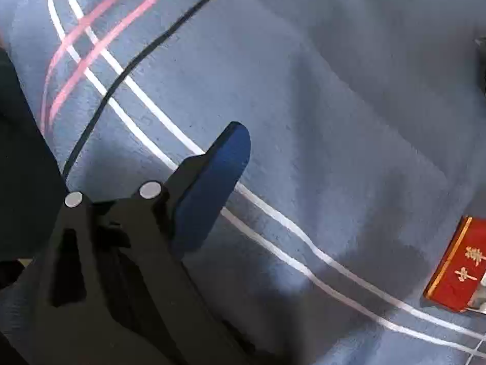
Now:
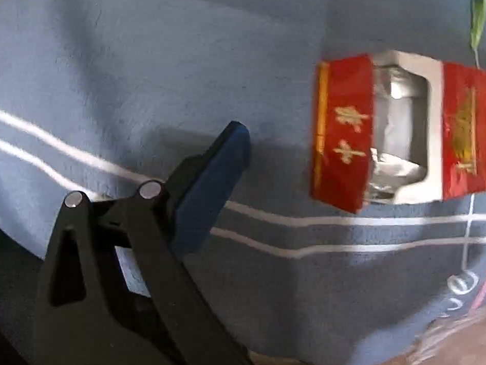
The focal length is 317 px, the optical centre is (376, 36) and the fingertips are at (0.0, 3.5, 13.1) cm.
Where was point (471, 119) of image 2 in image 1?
out of view
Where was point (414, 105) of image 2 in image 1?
out of view
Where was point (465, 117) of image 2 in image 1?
out of view
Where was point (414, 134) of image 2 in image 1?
out of view
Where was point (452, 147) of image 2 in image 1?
out of view
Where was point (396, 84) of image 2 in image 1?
out of view
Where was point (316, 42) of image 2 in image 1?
[465, 201]
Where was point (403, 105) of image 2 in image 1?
out of view
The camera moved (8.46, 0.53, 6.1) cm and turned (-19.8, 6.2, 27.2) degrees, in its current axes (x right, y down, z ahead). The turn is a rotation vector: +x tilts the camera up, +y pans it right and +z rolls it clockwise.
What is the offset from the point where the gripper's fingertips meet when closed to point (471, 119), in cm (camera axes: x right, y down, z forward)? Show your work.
In image 1: out of view, so can't triangulate
Depth by eye ≈ 12.4 cm
Right of the camera ≈ 3.9 cm
Down from the camera ≈ 3.4 cm
Offset = (right, down, depth) - fingertips = (3.9, 3.4, 12.4) - (0.0, 3.5, 13.1) = (3.9, -0.1, -0.7) cm
Between the fingers? maybe
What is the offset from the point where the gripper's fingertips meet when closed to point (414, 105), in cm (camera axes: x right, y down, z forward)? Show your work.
In image 1: out of view, so can't triangulate
Depth by eye ≈ 11.6 cm
Right of the camera = (x - centre x) · depth / focal length = (414 - 376) · 11.6 / 317 = 1.4 cm
Down from the camera = (y - centre y) · depth / focal length = (105 - 36) · 11.6 / 317 = 2.5 cm
Offset = (right, down, depth) - fingertips = (1.4, 2.5, 11.6) - (0.0, 3.5, 13.1) = (1.4, -1.0, -1.5) cm
Between the fingers? maybe
